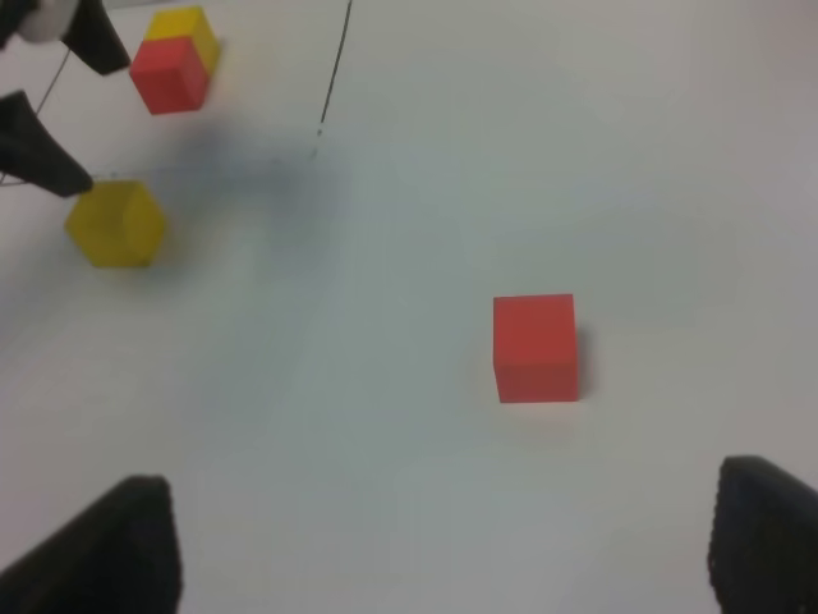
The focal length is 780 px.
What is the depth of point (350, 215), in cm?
49.7
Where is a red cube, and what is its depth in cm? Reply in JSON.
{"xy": [534, 347], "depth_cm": 37.3}
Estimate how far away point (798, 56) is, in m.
0.516
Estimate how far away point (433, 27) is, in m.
0.606
